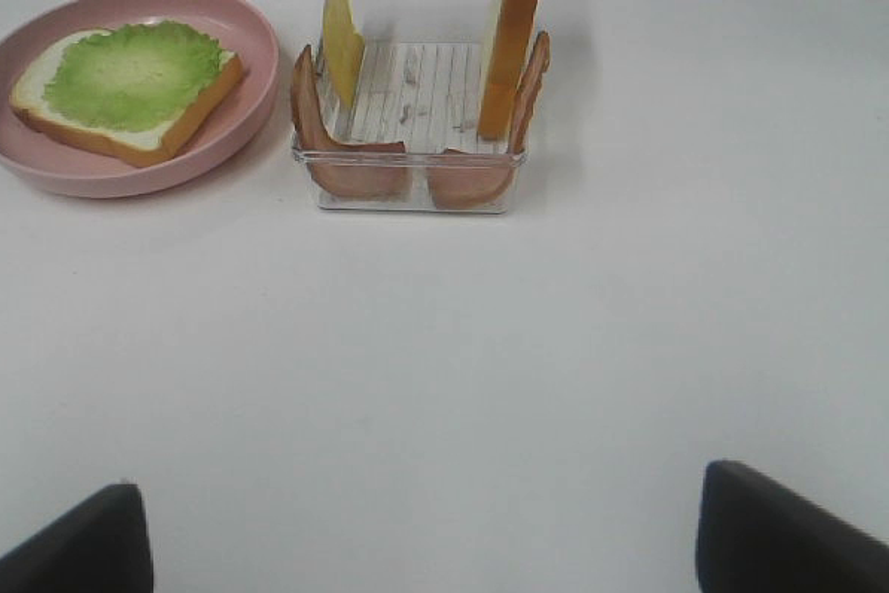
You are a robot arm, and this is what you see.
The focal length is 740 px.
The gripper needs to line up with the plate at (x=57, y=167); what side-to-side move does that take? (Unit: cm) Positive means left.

21.5

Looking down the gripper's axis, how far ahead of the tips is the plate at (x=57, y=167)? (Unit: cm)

37.9

